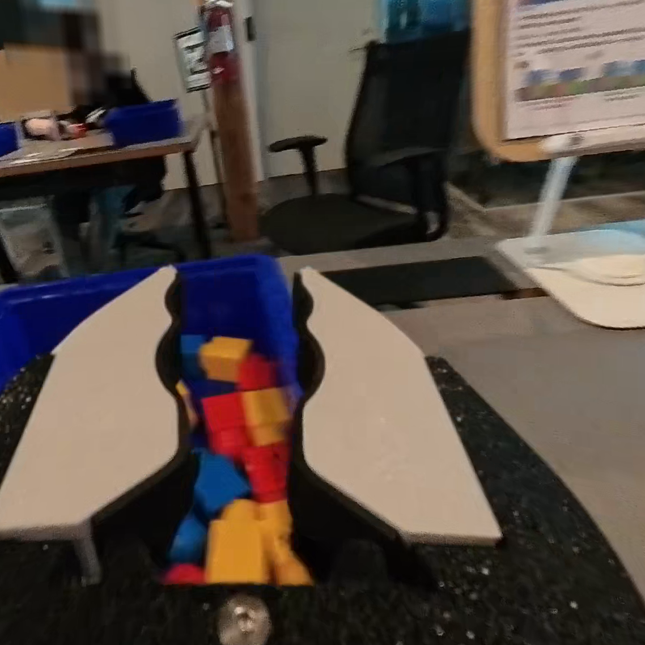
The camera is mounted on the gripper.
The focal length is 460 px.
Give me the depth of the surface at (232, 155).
242.5cm, roughly.
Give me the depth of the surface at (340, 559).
6.2cm, roughly.
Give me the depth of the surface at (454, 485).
7.5cm, roughly.
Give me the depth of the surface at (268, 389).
38.0cm, roughly.
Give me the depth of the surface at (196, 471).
30.2cm, roughly.
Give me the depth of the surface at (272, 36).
332.7cm, roughly.
